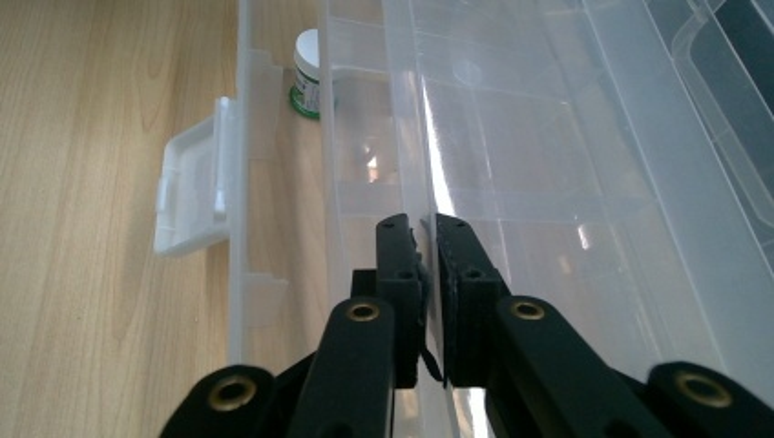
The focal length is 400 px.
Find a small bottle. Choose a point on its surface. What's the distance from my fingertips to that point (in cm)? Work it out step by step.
Where the fingertips would meet: pixel (417, 242), depth ≈ 11.2 cm
Small bottle: pixel (305, 92), depth ≈ 30.3 cm
Ahead = object depth - fingertip depth = 30.3 - 11.2 = 19.1 cm
Right of the fingertips ≈ -7.0 cm
Down from the fingertips ≈ -10.4 cm
Total distance = √(ahead² + right² + down²) = √(19.1² + (-7.0)² + (-10.4)²) = 22.8 cm
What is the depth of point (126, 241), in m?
0.241
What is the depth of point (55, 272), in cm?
22.2
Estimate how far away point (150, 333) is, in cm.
22.4
